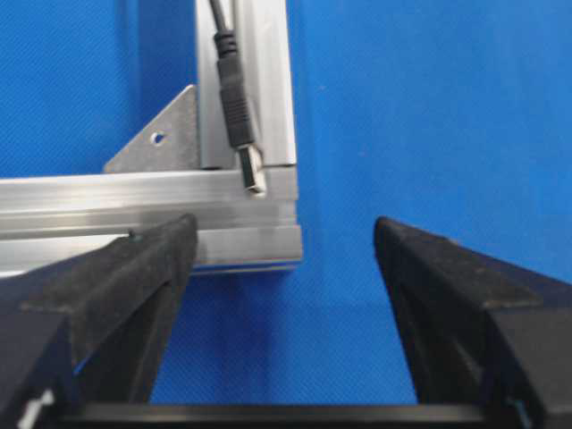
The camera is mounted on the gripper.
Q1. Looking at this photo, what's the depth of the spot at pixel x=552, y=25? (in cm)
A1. That's 22.3 centimetres.

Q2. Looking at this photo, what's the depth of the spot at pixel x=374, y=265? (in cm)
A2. That's 19.8 centimetres.

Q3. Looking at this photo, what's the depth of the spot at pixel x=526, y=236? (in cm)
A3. That's 20.5 centimetres.

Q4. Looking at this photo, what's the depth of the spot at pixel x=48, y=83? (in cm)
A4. That's 20.2 centimetres.

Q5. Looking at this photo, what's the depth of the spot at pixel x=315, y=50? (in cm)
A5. That's 21.3 centimetres.

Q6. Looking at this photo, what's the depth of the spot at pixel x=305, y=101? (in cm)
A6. That's 20.9 centimetres.

